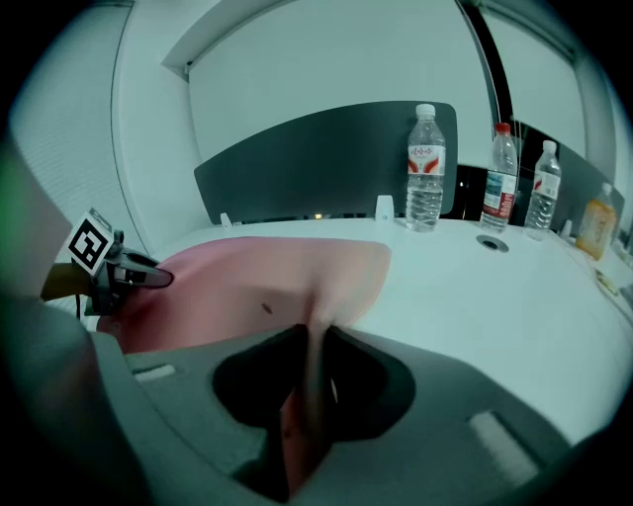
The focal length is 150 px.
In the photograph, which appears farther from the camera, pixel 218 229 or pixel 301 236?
pixel 218 229

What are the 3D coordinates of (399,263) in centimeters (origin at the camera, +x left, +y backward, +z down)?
(-11.1, -18.6, 1.6)

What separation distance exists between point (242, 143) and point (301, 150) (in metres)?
0.179

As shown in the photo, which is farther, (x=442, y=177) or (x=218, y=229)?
(x=218, y=229)

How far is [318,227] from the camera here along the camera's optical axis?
1.126 feet

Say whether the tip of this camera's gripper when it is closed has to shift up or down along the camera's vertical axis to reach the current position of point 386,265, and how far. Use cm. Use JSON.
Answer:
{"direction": "up", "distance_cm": 3.5}

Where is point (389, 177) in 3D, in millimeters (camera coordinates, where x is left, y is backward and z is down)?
(-152, -277, -156)

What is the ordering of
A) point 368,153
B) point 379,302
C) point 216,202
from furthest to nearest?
1. point 216,202
2. point 368,153
3. point 379,302

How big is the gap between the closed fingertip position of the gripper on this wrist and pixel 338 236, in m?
0.203

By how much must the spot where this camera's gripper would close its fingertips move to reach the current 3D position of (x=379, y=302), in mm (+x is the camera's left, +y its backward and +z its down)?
(-70, -33, -1)

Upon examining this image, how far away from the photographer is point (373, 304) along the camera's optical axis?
140 mm

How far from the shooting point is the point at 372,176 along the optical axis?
288mm

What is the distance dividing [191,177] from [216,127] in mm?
293

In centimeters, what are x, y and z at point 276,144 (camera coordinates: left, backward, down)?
(9.8, -31.0, -25.9)

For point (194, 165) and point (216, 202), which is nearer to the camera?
point (216, 202)

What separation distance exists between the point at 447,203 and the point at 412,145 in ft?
0.512

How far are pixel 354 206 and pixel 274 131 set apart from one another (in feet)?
0.868

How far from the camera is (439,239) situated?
0.219 m

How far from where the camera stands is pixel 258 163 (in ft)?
1.151

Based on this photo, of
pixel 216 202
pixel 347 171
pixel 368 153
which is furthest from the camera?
pixel 216 202

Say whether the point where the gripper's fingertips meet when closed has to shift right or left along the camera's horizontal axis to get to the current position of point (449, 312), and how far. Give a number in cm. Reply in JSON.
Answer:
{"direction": "right", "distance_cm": 13.3}

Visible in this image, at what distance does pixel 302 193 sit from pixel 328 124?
17.1 cm

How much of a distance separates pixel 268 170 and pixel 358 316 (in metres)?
0.390

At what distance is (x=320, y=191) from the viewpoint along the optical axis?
1.129ft

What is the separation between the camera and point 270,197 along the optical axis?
0.398 meters

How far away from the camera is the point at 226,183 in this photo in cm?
41.7

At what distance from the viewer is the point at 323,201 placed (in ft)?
1.170
